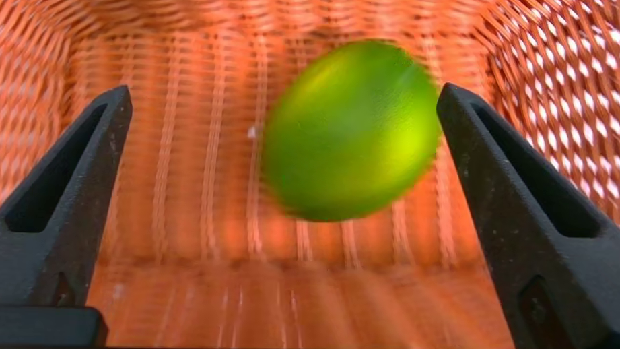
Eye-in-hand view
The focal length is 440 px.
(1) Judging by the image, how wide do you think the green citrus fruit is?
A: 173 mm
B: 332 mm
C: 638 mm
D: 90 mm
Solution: D
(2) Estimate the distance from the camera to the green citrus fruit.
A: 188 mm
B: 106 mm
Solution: A
